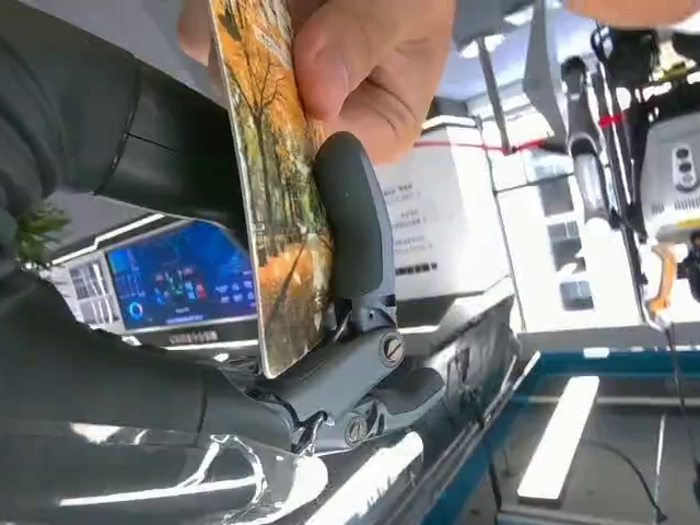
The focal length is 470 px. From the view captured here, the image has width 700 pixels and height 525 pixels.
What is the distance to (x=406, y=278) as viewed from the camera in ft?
19.02

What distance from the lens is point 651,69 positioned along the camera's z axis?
153.7cm

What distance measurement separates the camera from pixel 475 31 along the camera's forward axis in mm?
3409

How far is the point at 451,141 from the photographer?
5310 mm

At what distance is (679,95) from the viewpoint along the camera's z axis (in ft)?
4.92

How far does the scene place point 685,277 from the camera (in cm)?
159.2

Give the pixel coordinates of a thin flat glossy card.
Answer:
(280,185)

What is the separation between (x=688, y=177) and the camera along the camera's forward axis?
4.644 feet

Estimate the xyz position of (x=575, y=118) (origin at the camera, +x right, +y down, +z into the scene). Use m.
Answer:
(0.789, -0.503, 1.657)

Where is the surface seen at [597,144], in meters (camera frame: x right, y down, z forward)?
(0.837, -0.397, 1.602)

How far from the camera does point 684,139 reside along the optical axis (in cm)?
140.8
